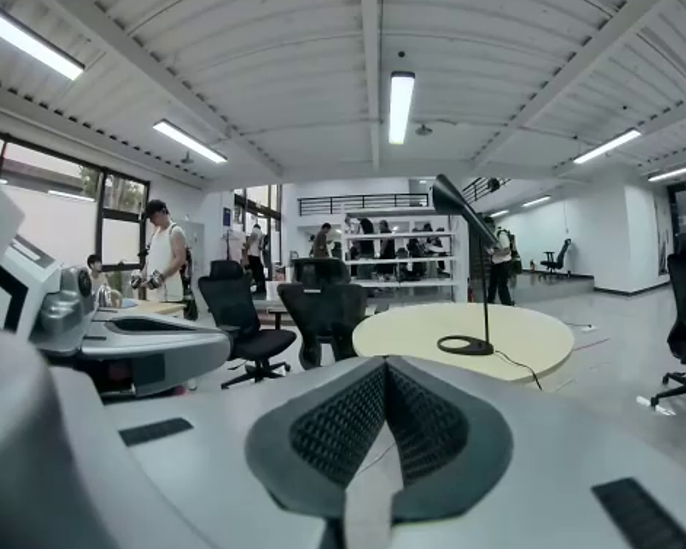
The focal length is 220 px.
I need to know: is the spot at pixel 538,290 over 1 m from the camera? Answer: yes
